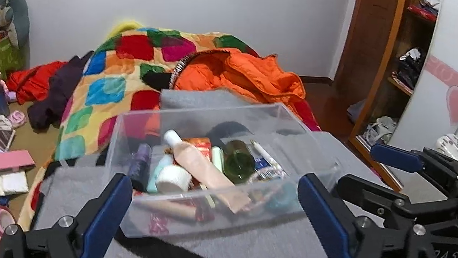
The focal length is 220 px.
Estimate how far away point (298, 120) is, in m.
0.307
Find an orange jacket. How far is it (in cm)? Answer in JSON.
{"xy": [256, 78], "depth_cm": 54.7}
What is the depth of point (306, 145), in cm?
28.6
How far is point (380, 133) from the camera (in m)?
1.246
